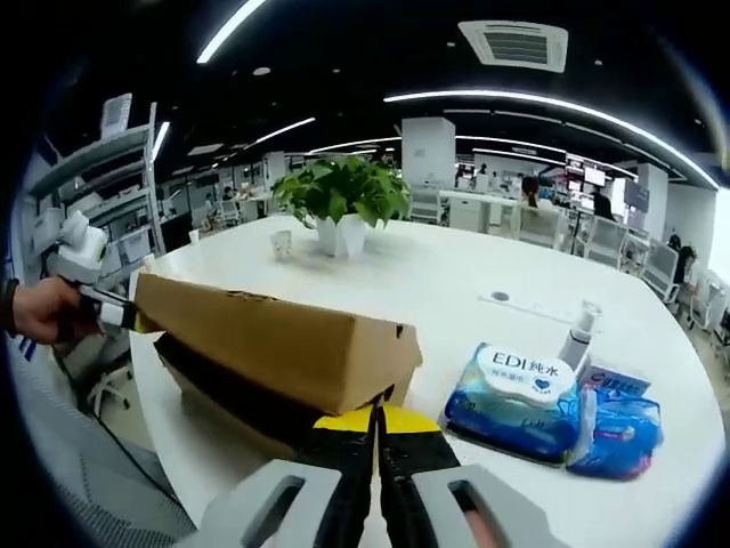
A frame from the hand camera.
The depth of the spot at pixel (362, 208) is 575 millimeters.
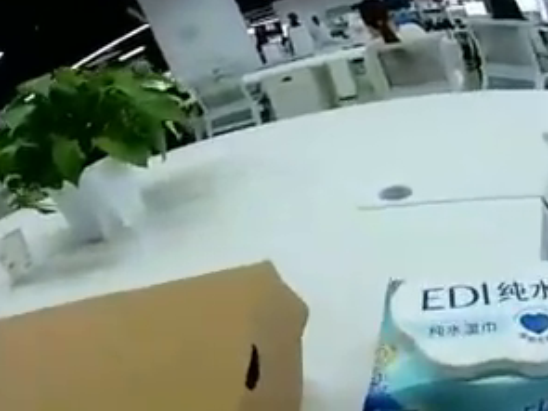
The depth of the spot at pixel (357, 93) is 4446 millimeters.
